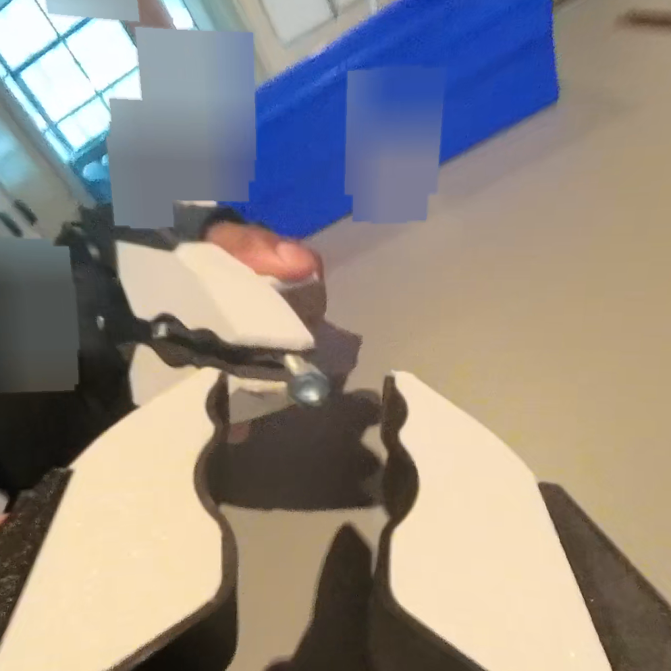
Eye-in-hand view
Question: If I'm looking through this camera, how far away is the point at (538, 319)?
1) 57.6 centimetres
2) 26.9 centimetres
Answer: 2

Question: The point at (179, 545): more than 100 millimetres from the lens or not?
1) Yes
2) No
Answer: 2

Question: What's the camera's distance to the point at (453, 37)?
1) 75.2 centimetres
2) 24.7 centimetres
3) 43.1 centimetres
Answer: 3

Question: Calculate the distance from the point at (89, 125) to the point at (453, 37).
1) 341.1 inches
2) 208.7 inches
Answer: 2

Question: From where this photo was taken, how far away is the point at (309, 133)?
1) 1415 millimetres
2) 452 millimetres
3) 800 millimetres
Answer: 2

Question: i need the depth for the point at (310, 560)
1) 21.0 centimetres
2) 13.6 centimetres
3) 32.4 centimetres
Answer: 1

